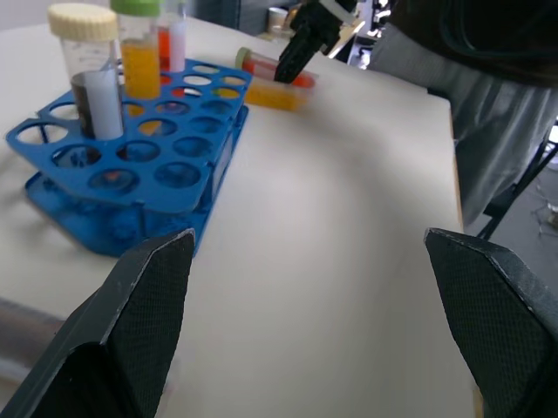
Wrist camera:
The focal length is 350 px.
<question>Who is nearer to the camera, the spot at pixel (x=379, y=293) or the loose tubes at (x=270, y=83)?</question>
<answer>Comparing how far the spot at pixel (x=379, y=293) and the loose tubes at (x=270, y=83) are from the camera, the nearer is the spot at pixel (x=379, y=293).</answer>
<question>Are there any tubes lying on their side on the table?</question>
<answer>Yes, tubes are lying on the table beyond the rack.</answer>
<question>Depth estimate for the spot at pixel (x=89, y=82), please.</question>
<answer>Relative to the camera, the spot at pixel (x=89, y=82) sits at a depth of 20.3 centimeters.</answer>
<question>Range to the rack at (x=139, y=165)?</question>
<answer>The estimated depth of the rack at (x=139, y=165) from the camera is 21.3 centimeters.</answer>
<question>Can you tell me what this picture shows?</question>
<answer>A gripper's dark jaws frame a white table holding a blue rack with capped tubes in it, while more tubes lie on the table near another dark gripper in the background.</answer>
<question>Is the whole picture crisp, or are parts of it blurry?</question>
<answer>Parts of it are blurry</answer>
